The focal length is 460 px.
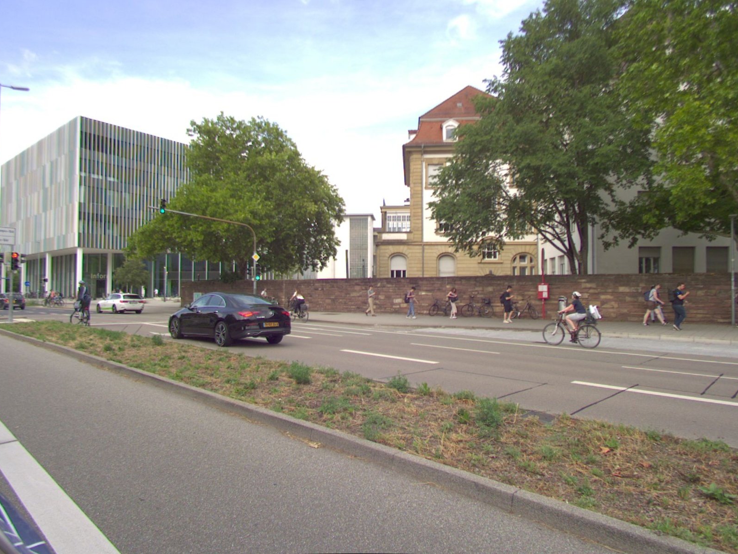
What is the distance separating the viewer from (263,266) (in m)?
37.1

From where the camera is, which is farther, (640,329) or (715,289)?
(715,289)

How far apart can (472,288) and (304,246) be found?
20889 millimetres

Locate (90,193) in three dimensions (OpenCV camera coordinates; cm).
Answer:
(-4380, -1280, 7181)

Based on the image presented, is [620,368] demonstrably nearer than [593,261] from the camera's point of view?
Yes

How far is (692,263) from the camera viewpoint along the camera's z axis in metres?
29.3

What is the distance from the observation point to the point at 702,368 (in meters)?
10.2

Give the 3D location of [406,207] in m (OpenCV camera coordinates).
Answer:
(4.05, -7.26, 49.56)

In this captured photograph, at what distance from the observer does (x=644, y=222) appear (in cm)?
2153

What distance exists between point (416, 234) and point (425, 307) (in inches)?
707

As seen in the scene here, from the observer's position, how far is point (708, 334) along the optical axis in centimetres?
1616

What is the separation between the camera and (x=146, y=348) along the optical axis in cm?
1080

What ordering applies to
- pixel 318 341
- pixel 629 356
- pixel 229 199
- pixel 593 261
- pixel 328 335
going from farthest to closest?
pixel 229 199 > pixel 593 261 > pixel 328 335 > pixel 318 341 > pixel 629 356

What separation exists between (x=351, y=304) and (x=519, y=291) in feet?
35.9

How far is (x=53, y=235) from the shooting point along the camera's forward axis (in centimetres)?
7648

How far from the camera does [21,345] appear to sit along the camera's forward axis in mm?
11912

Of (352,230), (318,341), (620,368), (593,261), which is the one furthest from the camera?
(352,230)

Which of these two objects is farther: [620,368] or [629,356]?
[629,356]

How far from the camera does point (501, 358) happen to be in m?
11.3

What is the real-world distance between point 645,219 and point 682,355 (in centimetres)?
862

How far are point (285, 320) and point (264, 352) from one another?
3.63 ft

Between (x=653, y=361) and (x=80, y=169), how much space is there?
81295 mm

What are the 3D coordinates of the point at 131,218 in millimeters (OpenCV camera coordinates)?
(-39919, -9544, 76687)
